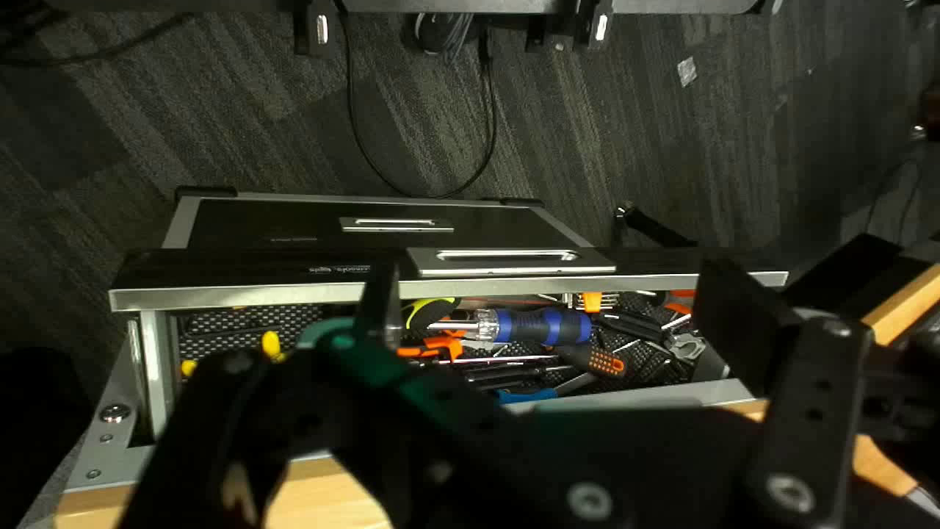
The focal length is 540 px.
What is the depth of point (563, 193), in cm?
176.4
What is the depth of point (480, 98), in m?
1.565
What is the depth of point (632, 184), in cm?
184.5
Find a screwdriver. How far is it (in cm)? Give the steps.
Position in the image: (549, 325)
Opposite edges: (428, 326), (591, 326)
Apparent span = 591 - 428 = 163 px
Real span ≈ 24.3 cm
Distance = focal length * real span / apparent span = 540 * 24.3 / 163 = 80.5 cm
